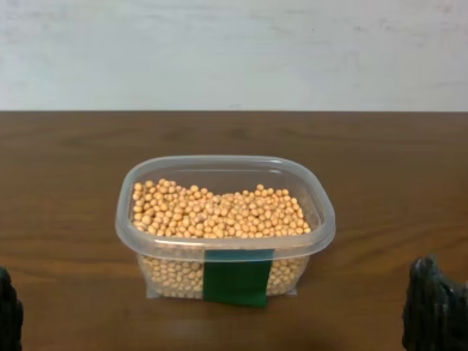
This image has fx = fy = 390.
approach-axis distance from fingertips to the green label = 0.144 metres
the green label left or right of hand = Right
